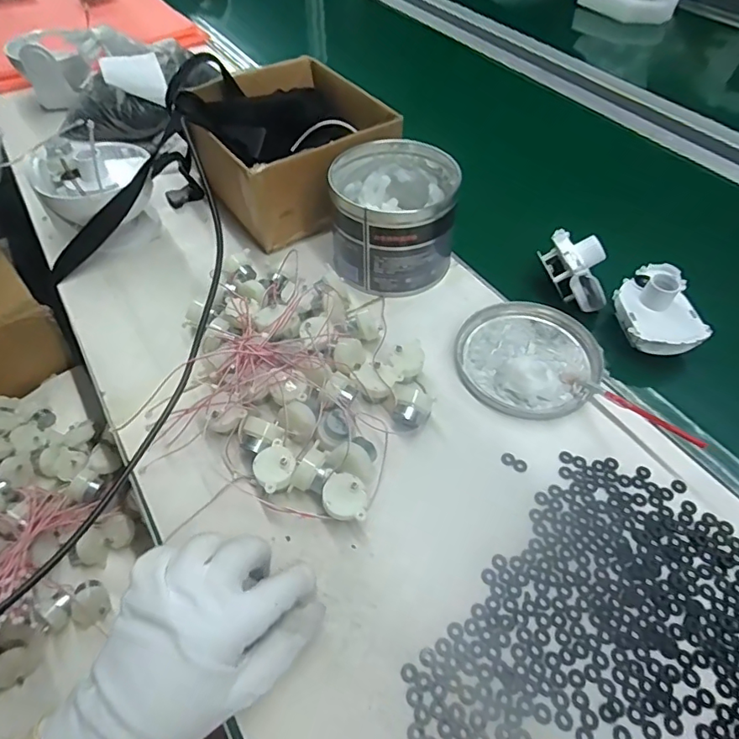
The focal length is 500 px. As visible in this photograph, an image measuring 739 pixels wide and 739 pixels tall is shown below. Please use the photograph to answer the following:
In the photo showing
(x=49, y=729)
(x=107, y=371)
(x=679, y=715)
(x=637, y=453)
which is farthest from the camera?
(x=107, y=371)

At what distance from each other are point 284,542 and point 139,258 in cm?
37.7

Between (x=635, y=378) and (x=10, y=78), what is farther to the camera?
(x=10, y=78)

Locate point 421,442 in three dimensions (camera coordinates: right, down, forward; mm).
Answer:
(44, 61, 422)

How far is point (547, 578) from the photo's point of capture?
353 mm

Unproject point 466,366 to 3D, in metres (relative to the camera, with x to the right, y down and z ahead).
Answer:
(0.090, -0.003, 0.467)

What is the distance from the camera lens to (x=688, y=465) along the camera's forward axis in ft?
1.30

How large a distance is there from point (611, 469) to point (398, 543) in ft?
0.59

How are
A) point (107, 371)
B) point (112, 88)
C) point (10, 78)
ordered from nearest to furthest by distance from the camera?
1. point (107, 371)
2. point (112, 88)
3. point (10, 78)

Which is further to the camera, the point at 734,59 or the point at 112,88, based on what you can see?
the point at 734,59

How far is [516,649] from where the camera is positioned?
0.33 m

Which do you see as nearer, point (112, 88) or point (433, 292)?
point (433, 292)

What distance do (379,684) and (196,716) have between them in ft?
0.36

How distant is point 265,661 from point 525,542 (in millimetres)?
195

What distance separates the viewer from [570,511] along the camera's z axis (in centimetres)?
38.2

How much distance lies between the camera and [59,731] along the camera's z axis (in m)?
0.27

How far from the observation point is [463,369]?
0.46 m

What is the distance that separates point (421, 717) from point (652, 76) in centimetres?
168.8

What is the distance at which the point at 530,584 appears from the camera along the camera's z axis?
1.150 ft

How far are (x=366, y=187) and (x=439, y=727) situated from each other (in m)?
0.48

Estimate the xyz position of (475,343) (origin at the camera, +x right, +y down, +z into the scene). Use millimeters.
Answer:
(103, -25, 488)

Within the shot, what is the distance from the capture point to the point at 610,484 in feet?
1.29

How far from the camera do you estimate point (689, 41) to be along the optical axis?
48.37 inches
